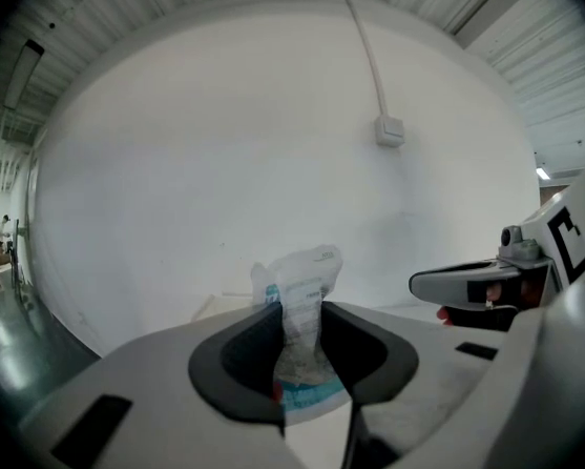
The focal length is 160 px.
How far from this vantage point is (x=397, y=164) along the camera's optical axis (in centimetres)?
43.2

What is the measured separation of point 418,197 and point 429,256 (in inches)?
8.47

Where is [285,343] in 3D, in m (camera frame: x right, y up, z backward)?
(-0.006, -0.072, -0.094)

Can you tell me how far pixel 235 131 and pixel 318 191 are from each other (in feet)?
1.06

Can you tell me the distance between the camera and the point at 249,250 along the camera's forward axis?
0.46 m

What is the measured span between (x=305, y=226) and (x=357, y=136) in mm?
336

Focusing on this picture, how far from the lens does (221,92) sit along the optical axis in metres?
0.42

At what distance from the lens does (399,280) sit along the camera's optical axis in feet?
1.52

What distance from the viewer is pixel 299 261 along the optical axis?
10.9 cm

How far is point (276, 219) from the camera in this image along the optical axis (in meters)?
0.45

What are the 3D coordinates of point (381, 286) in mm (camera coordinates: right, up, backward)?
(290, -174, -465)

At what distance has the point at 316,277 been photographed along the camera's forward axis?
0.342ft

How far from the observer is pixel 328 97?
41.5 cm

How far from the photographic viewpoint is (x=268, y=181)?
1.458 feet

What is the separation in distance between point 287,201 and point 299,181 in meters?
0.07

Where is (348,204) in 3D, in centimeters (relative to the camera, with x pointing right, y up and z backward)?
(16.5, 8.8, -44.7)

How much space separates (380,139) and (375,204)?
208 millimetres

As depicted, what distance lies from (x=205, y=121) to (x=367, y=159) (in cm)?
55.0
